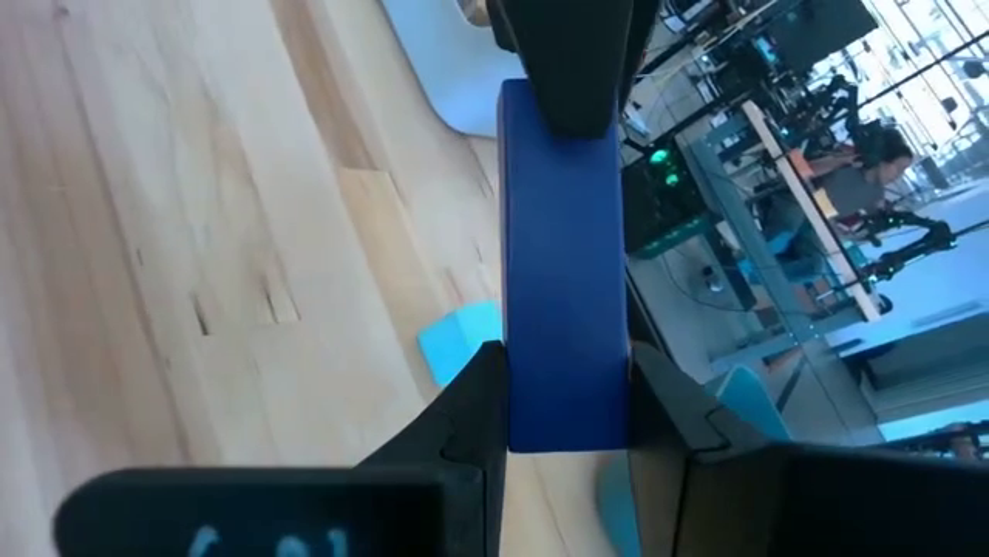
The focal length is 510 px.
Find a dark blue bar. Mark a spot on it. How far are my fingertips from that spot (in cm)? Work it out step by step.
Where the fingertips would meet: pixel (550, 368), depth: about 10.9 cm
Dark blue bar: pixel (561, 172), depth: about 10.1 cm
Ahead = object depth - fingertip depth = 10.1 - 10.9 = -0.8 cm
Right of the fingertips: about 0.1 cm
Down from the fingertips: about -4.0 cm
Total distance = sqrt(ahead^2 + right^2 + down^2) = sqrt((-0.8)^2 + 0.1^2 + (-4.0)^2) = 4.1 cm
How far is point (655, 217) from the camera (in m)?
2.693
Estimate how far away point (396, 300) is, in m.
0.247
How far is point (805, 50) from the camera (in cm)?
293.9
